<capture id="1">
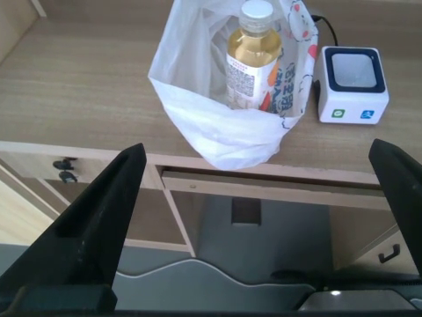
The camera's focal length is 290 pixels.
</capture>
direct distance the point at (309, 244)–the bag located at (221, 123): 32.5 inches.
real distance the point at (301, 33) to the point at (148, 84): 10.3 inches.
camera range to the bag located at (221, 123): 14.2 inches.
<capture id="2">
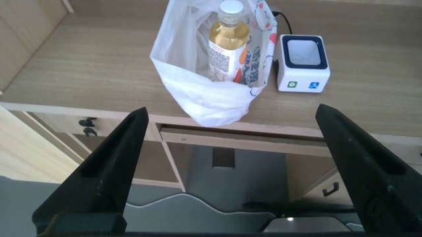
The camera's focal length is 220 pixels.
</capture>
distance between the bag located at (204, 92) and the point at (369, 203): 11.7 inches.
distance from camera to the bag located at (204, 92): 14.2 inches.
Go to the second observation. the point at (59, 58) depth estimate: 19.8 inches.
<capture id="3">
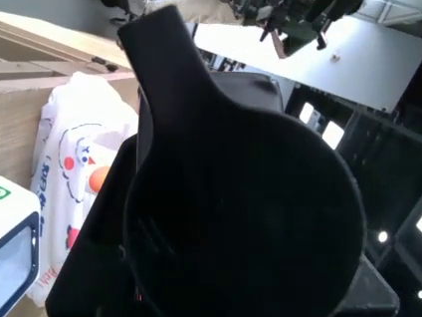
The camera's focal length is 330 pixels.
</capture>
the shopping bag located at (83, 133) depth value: 13.6 inches.
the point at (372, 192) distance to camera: 162.8 inches.
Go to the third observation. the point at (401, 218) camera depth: 142.1 inches.
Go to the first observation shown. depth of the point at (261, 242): 40.8 inches.
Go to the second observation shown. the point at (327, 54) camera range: 20.8 inches.
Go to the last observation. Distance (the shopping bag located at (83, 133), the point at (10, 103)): 3.1 inches.
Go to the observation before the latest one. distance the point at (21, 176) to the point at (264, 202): 44.3 inches.
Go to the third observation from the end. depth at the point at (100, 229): 3.5 inches.
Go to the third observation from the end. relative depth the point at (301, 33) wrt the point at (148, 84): -2.8 inches.
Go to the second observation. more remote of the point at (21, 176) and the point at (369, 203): The point at (21, 176).
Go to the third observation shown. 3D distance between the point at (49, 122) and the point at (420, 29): 178.1 inches.
